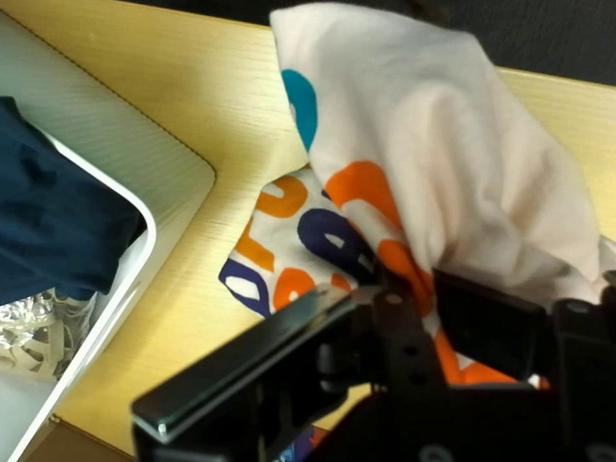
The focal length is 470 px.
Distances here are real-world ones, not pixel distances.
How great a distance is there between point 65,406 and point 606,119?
63.7cm

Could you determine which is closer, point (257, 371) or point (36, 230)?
point (257, 371)

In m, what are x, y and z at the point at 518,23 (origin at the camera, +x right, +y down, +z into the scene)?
(0.481, -0.476, 1.061)

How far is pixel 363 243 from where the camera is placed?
166 mm

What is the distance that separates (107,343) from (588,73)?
3.732 feet

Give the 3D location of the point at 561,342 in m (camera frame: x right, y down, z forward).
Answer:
(0.054, 0.024, 0.098)

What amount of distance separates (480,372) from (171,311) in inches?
16.49

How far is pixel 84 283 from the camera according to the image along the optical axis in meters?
0.346

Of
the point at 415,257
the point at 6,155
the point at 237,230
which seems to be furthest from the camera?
the point at 237,230

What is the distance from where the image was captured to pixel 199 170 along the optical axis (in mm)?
412

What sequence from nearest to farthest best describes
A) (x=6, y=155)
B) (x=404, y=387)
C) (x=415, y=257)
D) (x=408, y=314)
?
(x=404, y=387)
(x=408, y=314)
(x=415, y=257)
(x=6, y=155)

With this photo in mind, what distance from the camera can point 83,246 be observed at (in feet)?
1.119

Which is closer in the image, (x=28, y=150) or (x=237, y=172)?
(x=28, y=150)

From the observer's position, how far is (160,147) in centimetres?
38.0

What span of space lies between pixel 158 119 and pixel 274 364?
38.4 cm

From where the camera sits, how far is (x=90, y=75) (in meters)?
0.427

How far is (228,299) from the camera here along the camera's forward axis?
1.606 ft

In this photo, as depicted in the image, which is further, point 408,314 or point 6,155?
point 6,155

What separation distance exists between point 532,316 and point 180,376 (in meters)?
0.086

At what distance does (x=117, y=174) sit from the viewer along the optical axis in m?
0.294

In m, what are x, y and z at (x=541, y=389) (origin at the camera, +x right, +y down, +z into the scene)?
(0.044, 0.030, 0.087)

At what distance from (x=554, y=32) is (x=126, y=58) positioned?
3.296 feet

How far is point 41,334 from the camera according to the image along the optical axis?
426 mm
